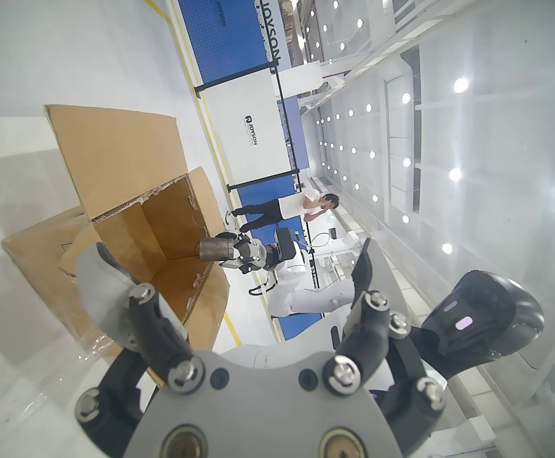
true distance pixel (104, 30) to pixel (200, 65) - 59.6 in.
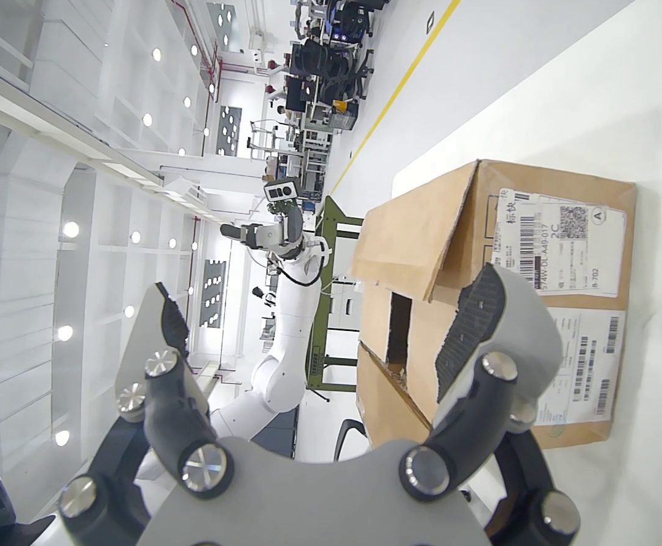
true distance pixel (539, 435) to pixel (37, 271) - 210.5 in.
